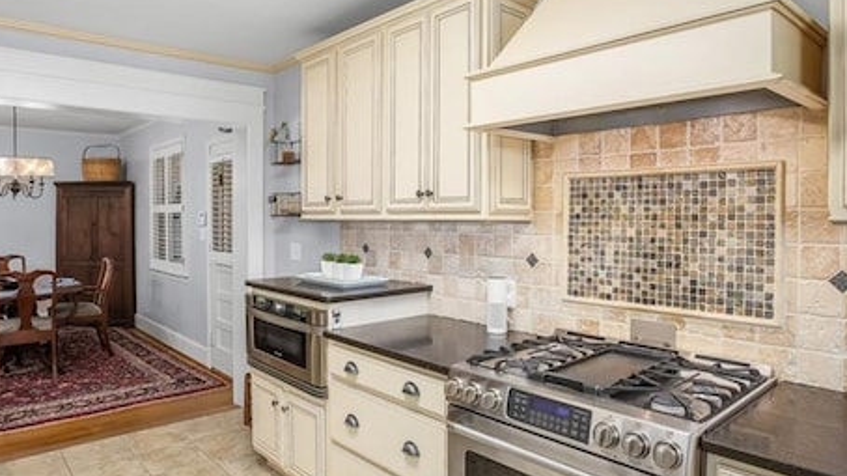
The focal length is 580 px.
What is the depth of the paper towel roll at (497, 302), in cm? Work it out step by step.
Edge pixels: (497, 276), (497, 334)
Physical span ≈ 25.2 cm
Span in pixels = 334 − 276 = 58 px
Depth = focal length × physical span ÷ span in pixels = 580 × 25.2 ÷ 58 = 252.0 cm
